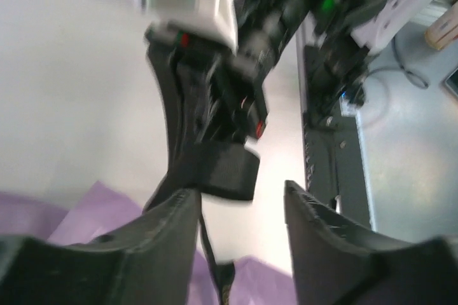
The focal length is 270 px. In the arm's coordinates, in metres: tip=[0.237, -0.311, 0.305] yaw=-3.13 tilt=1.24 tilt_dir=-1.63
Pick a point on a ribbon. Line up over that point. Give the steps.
Ribbon: at (222, 276)
Spot straight below the gripper: (203, 230)
Gap right in the picture ≈ 0.024 m
Gap up in the picture ≈ -0.063 m
Picture right, in the arm's axes = (cos(yaw), sin(yaw)) = (cos(-3.13), sin(-3.13)) = (-1.000, -0.012)
Picture up, in the arm's axes = (-sin(yaw), cos(yaw)) = (0.012, -1.000)
Move = gap right × picture right + gap up × picture up = 0.024 × (-1.000, -0.012) + (-0.063) × (0.012, -1.000) = (-0.025, 0.063) m
Target = tip + move = (0.237, -0.311) + (-0.025, 0.063) = (0.212, -0.248) m
Length of the move = √((-0.025)² + 0.063²) = 0.068 m
Lined up before the move (within 0.02 m)? 0.068 ≥ 0.02, so no
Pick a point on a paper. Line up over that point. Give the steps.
Paper: at (94, 203)
Spot straight below the gripper: (203, 230)
Gap right in the picture ≈ -0.137 m
Gap up in the picture ≈ 0.021 m
Picture right, in the arm's axes = (cos(yaw), sin(yaw)) = (cos(-3.13), sin(-3.13)) = (-1.000, -0.012)
Picture up, in the arm's axes = (-sin(yaw), cos(yaw)) = (0.012, -1.000)
Move = gap right × picture right + gap up × picture up = -0.137 × (-1.000, -0.012) + 0.021 × (0.012, -1.000) = (0.137, -0.019) m
Target = tip + move = (0.237, -0.311) + (0.137, -0.019) = (0.374, -0.330) m
Length of the move = √(0.137² + (-0.019)²) = 0.138 m
Lined up before the move (within 0.02 m)? 0.138 ≥ 0.02, so no
